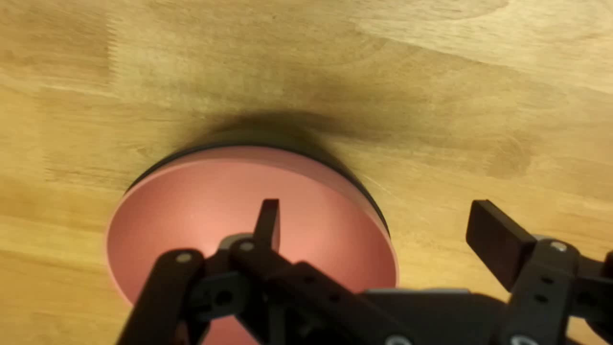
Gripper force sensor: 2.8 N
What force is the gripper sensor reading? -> The gripper force sensor reads 2.8 N.
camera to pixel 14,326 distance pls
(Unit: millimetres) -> 343 millimeters
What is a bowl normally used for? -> Holding food
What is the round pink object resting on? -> The round pink object is resting on a wooden surface.
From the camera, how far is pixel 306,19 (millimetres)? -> 210 millimeters
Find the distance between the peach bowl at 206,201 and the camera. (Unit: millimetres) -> 259 millimeters
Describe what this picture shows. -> A pink bowl with a dark outside sits on a light wooden surface, with black gripper parts in the foreground.
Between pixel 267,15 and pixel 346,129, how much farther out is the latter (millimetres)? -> 38 millimeters
